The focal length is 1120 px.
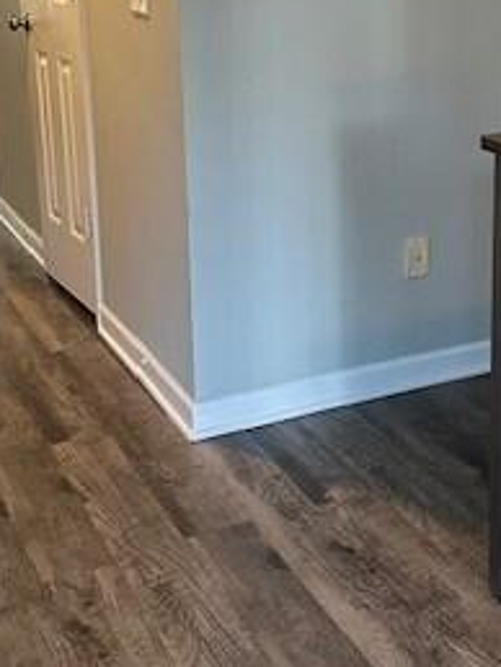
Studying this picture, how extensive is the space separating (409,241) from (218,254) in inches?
21.9

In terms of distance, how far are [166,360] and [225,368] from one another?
9.6 inches

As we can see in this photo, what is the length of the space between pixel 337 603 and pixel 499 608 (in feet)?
1.02

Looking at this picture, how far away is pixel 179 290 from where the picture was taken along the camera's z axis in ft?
9.39

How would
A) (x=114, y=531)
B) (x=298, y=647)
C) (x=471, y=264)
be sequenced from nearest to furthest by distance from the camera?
(x=298, y=647), (x=114, y=531), (x=471, y=264)

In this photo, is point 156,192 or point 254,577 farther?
point 156,192

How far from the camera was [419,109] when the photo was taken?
288 cm

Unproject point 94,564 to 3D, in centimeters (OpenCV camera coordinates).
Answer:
(-32, 47, 243)

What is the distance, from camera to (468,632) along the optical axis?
2.13 m

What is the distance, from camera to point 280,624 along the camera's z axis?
7.21 ft

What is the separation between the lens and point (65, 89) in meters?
3.60

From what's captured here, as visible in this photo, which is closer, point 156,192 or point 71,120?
point 156,192

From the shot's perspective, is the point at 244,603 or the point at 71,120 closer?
the point at 244,603

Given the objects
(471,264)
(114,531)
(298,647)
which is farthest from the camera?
(471,264)

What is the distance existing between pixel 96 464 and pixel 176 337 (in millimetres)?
372

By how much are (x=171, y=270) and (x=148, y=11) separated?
0.66 metres

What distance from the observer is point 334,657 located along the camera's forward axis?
2094 mm

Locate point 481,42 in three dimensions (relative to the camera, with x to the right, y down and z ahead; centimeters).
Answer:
(62, -77, 288)

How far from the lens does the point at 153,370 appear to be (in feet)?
10.4

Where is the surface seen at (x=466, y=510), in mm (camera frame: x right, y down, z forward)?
(482, 388, 2526)

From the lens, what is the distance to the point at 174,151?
272 centimetres

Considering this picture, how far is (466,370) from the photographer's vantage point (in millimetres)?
3183

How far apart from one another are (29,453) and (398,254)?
107 cm
